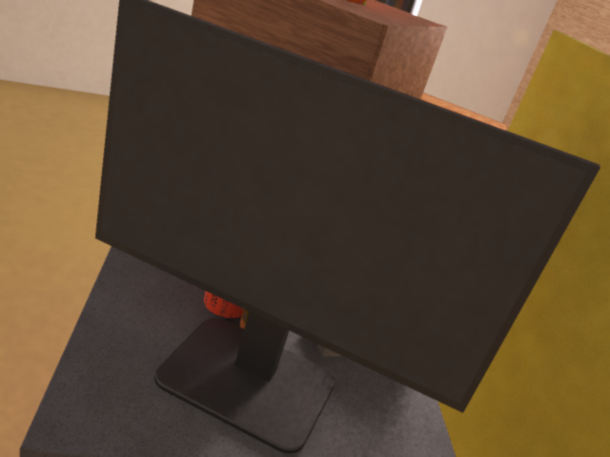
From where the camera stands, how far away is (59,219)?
2438 mm

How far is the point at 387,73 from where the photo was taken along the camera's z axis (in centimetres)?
87.1

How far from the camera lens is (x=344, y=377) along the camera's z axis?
0.866 m

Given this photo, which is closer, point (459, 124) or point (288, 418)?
point (459, 124)

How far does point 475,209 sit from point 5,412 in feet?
4.922

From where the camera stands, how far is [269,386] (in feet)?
2.616

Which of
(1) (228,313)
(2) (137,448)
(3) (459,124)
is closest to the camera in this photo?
(3) (459,124)

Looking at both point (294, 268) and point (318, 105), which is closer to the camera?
point (318, 105)

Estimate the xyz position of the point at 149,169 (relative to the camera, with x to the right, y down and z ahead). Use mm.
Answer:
(-196, -74, 727)

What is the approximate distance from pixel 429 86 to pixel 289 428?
13.295 feet

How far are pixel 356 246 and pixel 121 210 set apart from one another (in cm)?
32.5

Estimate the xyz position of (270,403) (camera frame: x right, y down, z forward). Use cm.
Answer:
(-4.6, 23.3, 77.1)

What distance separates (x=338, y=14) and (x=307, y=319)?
43.9 centimetres

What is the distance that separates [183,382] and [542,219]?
488mm

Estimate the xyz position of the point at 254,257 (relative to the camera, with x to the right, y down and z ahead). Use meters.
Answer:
(-0.062, 0.036, 0.719)

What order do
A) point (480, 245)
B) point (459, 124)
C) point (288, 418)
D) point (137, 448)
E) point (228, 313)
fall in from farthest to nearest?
point (228, 313) → point (288, 418) → point (137, 448) → point (480, 245) → point (459, 124)

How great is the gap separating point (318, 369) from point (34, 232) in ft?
6.043

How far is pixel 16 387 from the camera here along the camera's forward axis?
1.667 metres

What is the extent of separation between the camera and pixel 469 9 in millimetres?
4190

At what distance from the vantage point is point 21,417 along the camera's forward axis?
1.586 meters

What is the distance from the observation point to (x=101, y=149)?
308.9 centimetres

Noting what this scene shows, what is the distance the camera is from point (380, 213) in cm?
63.6
